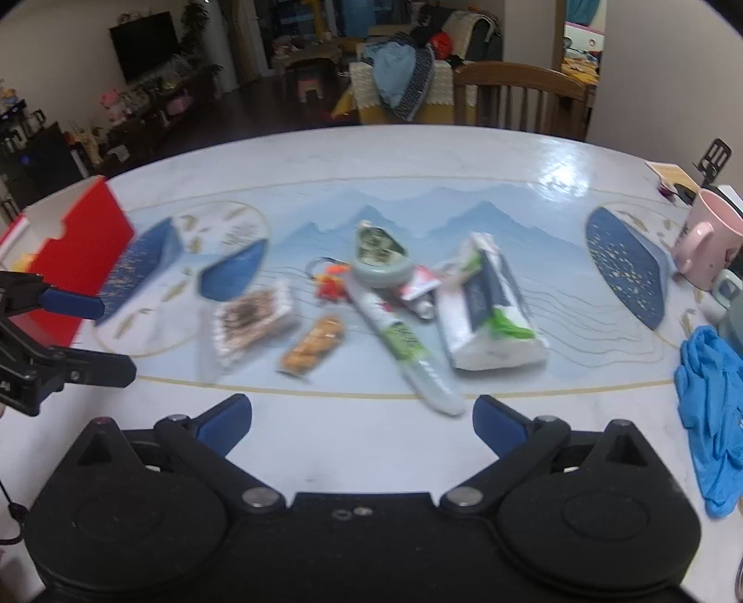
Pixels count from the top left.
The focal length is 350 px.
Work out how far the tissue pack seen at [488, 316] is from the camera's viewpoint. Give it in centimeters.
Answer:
Looks like 22.6 cm.
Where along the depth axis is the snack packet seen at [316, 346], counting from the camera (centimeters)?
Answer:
I'd say 25.3 cm.
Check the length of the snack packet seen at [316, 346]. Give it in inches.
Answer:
It comes to about 2.2 in.
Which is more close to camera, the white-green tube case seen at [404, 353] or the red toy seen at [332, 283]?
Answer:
the white-green tube case
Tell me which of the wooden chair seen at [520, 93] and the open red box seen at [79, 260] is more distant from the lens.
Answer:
The wooden chair is deeper.
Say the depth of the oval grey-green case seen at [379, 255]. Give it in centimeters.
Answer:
Approximately 27.1 cm.
